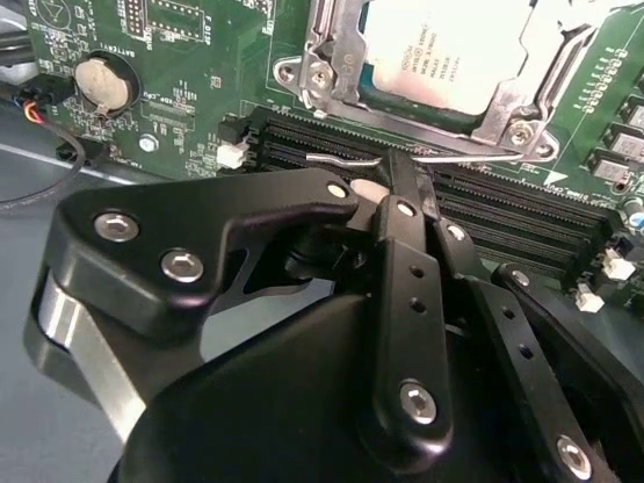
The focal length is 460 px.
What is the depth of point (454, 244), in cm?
11.9
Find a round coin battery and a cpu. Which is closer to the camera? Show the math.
Round coin battery: at (99, 81), depth ~ 16.8 cm
Cpu: at (453, 30), depth ~ 13.7 cm
Depths: 13.7 < 16.8
Closer to the camera: cpu
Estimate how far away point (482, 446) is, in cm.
6.9
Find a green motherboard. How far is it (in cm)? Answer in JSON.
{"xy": [173, 6], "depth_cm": 15.4}
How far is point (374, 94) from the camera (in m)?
0.156
